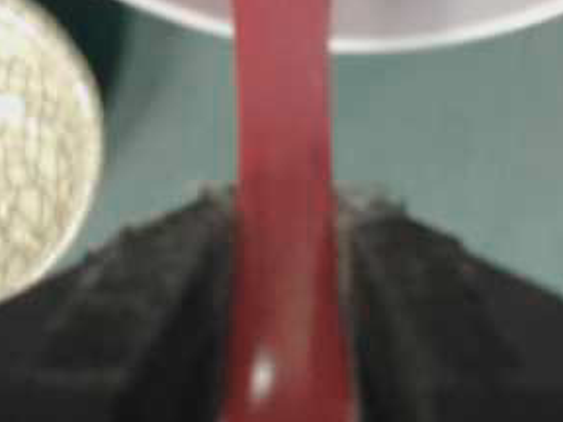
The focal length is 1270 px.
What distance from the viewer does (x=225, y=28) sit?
200 mm

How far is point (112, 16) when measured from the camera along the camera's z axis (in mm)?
278

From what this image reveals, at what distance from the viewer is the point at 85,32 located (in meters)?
0.281

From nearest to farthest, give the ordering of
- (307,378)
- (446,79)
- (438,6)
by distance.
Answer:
(307,378) < (438,6) < (446,79)

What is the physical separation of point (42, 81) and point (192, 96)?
1.35 inches

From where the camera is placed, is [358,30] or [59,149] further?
[59,149]

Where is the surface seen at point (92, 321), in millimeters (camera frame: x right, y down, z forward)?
(-15, 9, 102)

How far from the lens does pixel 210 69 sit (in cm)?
28.4

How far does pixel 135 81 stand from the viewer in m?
0.288

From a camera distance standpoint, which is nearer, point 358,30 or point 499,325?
point 499,325

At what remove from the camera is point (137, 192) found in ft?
1.006

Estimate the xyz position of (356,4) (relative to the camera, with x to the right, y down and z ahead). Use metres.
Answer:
(0.012, -0.034, 0.206)

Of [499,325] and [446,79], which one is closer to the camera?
[499,325]

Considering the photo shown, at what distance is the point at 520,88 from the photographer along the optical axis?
0.912ft

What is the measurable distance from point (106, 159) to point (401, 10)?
0.383 feet

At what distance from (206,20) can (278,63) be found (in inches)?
1.57

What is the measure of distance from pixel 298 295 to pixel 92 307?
2.09 inches

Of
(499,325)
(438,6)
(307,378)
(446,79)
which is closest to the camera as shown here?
(499,325)

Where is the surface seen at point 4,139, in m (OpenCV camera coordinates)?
(-0.063, -0.016, 0.292)

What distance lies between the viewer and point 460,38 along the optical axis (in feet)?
0.658

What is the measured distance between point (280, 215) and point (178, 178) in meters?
0.148

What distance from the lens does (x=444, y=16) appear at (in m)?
0.202

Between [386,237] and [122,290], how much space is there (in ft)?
0.107
